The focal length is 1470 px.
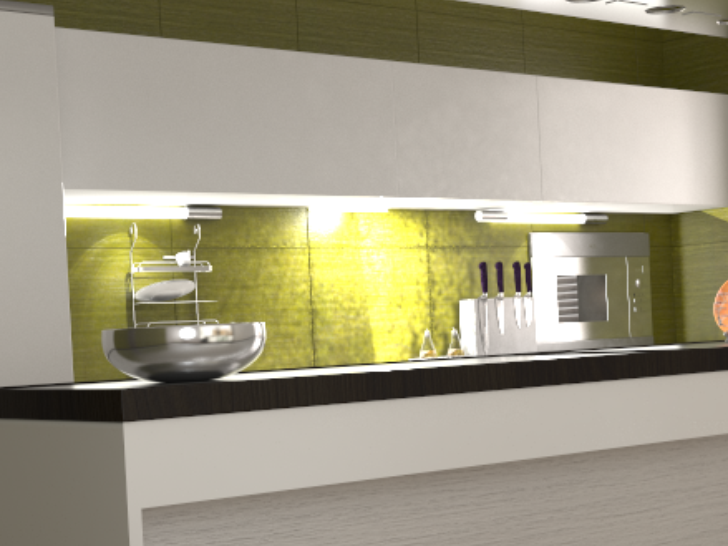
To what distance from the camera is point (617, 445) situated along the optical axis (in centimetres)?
307

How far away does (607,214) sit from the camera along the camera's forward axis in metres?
5.78

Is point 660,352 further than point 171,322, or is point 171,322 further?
point 171,322

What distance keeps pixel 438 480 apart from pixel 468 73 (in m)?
2.17

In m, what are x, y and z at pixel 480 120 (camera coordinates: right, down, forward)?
(0.39, -0.50, 4.92)

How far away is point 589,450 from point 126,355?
979 millimetres

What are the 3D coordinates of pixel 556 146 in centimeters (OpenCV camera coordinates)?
(67, -44, 514)

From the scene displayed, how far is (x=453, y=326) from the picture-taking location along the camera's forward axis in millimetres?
5241

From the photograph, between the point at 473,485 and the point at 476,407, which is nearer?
the point at 476,407

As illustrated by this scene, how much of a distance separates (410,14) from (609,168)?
90 cm

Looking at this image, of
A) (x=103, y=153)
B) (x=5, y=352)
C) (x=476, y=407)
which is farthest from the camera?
(x=103, y=153)

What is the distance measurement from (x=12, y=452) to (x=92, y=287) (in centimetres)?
172

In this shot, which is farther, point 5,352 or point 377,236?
point 377,236

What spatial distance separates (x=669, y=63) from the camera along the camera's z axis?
19.7 feet

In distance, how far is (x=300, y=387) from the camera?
8.42 ft

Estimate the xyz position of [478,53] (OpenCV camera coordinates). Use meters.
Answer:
(0.42, -0.79, 5.40)

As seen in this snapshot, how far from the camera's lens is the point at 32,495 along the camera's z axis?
8.57 feet

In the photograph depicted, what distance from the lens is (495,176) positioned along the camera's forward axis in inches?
195

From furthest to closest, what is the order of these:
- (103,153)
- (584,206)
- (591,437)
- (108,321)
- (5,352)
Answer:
(584,206), (108,321), (103,153), (5,352), (591,437)

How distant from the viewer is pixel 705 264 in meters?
5.87

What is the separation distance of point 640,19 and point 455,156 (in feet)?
3.59

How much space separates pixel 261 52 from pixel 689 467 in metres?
1.78

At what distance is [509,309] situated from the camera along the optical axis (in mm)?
5211
